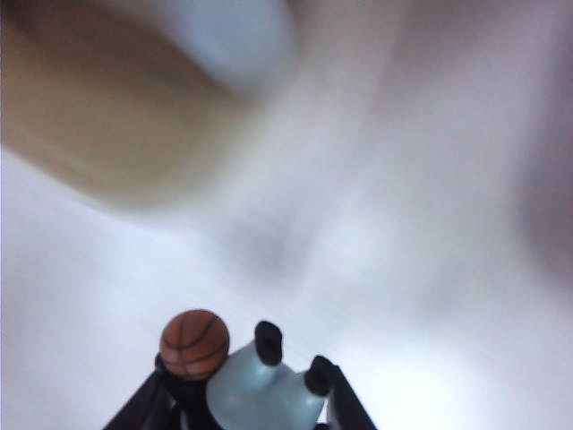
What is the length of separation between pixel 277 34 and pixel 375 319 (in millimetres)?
99

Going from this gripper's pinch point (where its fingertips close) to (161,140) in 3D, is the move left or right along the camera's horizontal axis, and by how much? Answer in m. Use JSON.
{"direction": "left", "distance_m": 0.038}

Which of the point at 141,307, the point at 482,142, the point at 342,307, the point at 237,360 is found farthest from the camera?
the point at 141,307

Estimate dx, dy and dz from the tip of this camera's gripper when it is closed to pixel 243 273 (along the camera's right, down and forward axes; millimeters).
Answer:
(-10, -14, 60)

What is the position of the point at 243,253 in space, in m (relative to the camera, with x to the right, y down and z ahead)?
(-0.018, 0.015, 0.153)

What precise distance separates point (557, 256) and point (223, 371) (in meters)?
0.098

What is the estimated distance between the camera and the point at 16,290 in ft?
0.670

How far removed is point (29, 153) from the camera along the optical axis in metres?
0.169

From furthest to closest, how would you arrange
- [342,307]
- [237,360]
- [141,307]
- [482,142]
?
1. [141,307]
2. [342,307]
3. [482,142]
4. [237,360]

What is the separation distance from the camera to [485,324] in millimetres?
131

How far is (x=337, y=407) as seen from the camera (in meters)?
0.083

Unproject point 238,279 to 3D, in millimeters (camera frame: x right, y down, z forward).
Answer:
(-21, 25, 158)

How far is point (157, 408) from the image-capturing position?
3.17 inches

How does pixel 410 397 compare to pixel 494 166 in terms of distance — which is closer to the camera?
pixel 494 166

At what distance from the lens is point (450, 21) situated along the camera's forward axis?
106 millimetres

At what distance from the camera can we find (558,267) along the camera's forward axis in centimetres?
11.9

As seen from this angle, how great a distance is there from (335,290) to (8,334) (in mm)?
188

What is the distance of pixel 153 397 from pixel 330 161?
3.23 inches

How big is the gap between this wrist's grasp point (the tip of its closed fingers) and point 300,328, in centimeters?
6.2

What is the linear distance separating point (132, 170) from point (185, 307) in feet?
0.197

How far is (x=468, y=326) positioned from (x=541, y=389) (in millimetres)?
31

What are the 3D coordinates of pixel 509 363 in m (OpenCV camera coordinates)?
(0.071, 0.049, 0.133)

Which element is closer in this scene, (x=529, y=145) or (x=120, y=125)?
(x=529, y=145)

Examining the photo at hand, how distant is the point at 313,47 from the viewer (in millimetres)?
119

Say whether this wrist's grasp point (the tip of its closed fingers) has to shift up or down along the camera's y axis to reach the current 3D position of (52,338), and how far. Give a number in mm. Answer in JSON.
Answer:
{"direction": "down", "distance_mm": 26}

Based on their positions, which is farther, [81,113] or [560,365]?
[81,113]

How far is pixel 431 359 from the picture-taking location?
142 mm
